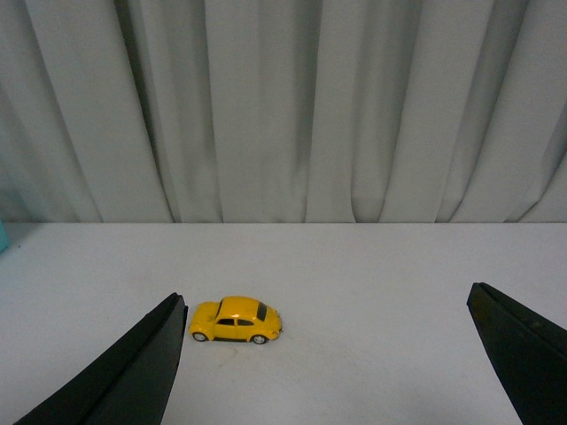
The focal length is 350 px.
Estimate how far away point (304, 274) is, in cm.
50.3
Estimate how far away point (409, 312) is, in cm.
43.8
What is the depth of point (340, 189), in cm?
53.8
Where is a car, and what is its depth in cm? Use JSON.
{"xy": [239, 318], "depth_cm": 38.1}
